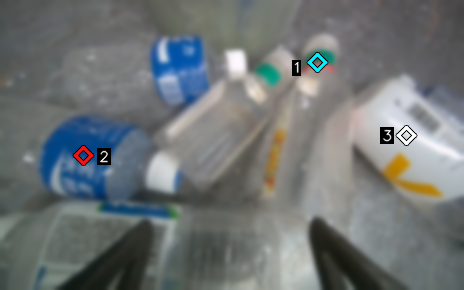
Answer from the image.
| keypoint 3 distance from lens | 14.0 cm |
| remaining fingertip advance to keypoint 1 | 13.0 cm |
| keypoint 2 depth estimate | 11.1 cm |
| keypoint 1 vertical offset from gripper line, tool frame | Up: 7.6 cm |
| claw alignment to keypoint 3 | Right: 15.2 cm, up: 2.6 cm |
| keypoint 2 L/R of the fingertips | Left |
